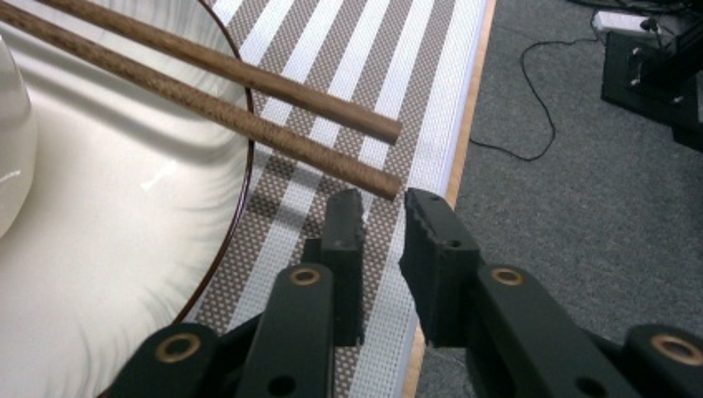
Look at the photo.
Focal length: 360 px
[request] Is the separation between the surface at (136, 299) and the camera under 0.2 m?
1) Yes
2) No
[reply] 1
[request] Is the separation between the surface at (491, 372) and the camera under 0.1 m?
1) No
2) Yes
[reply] 2
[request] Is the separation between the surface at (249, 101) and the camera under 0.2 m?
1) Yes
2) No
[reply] 1
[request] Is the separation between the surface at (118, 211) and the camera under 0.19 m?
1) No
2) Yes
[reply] 2
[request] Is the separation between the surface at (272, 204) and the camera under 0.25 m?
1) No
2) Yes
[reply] 2
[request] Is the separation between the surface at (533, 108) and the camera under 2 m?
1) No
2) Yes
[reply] 2
